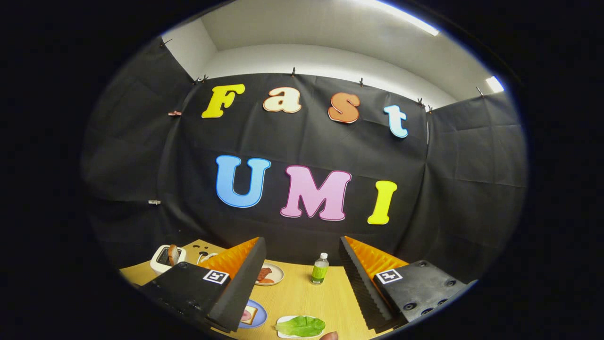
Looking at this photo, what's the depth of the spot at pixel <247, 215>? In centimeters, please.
79.1 cm

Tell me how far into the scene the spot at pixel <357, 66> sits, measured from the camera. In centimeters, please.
102.1 cm

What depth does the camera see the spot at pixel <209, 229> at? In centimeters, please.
78.6 cm

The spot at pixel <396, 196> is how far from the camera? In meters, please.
0.819 m

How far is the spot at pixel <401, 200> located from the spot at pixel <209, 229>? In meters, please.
1.221 m

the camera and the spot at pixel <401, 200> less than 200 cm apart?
yes

